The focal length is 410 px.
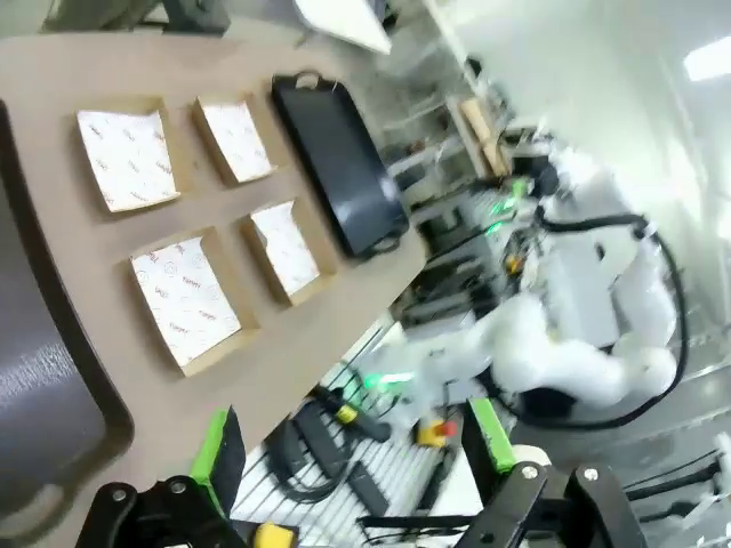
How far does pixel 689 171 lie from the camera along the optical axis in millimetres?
2777

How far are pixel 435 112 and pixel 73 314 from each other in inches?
172.56

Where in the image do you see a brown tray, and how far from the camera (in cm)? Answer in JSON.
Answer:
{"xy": [29, 400], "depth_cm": 26.7}

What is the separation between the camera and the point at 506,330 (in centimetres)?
82.1

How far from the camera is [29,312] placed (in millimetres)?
290

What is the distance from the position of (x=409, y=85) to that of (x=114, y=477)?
4.36 meters

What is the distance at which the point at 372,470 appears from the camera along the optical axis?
33.70 inches

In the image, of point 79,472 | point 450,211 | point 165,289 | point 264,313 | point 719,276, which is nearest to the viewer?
point 79,472

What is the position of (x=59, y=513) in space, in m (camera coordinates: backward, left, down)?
(-0.233, 0.252, 0.193)

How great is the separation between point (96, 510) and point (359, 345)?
2.885 feet

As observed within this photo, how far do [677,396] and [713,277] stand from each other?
1179 millimetres

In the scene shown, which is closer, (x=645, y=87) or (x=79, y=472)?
(x=79, y=472)

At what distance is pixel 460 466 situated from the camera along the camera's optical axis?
1.10 metres

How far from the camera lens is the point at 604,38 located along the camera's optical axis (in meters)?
3.07

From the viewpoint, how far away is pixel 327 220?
29.01 inches

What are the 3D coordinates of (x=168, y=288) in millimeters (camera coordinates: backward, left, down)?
(-437, 225, 10)

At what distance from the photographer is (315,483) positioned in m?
0.71

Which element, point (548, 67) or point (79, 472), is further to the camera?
point (548, 67)

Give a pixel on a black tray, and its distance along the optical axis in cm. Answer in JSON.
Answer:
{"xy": [337, 161], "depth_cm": 80.8}
